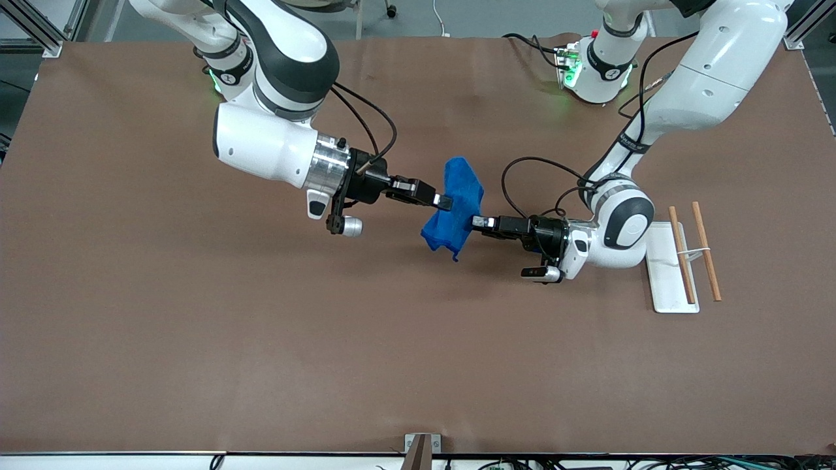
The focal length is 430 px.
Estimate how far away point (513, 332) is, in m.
1.051
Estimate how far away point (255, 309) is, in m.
1.087
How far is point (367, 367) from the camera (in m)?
1.031
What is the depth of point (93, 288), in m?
1.109
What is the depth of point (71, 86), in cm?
134.1
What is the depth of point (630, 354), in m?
1.027
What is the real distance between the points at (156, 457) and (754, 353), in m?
1.428
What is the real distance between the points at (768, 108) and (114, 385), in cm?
193.7
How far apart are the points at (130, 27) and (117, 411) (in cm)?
248.8
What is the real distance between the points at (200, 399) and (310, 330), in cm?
29.4
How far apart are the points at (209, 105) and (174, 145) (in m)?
0.163
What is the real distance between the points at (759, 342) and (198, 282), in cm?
141.4
